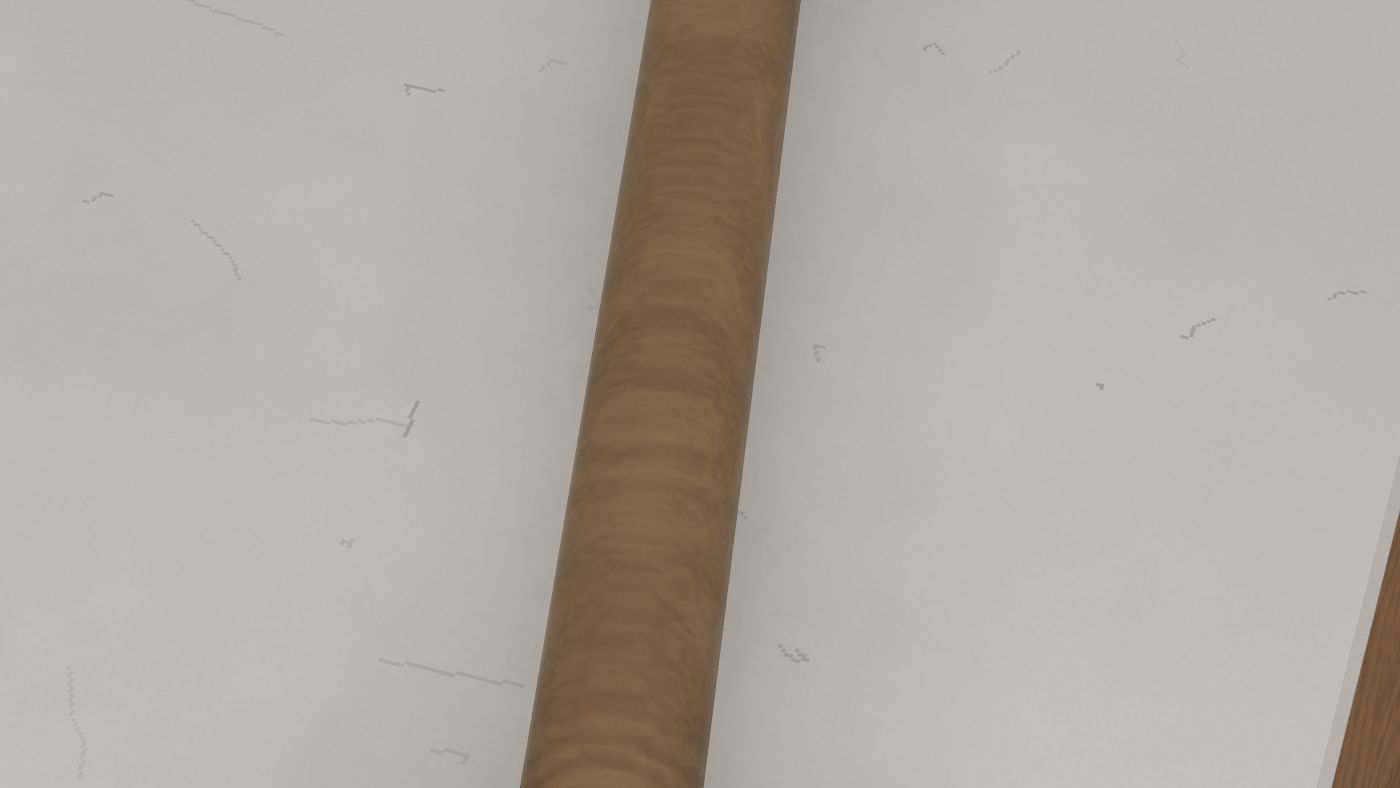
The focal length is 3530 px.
I'd like the distance from the camera to pixel 898,242. I need it in m.
about 0.571 m
How far into the scene is pixel 1150,692, counting from the camera (m)?
about 0.510 m
Find the distance between pixel 1138,245 and the camera. I need it in m.
about 0.571 m
distance from camera to pixel 946,481 (m)?
about 0.537 m
Report the depth value at pixel 757,320. I need it in m.
about 0.538 m
Is pixel 805,525 more than 0.7 m from where the picture was taken? (Y/N)
N
Would you say pixel 750,64 lies more than 0.4 m from where the camera is? (Y/N)
Y
dist pixel 1150,692 to pixel 898,242 (m)?
about 0.097 m
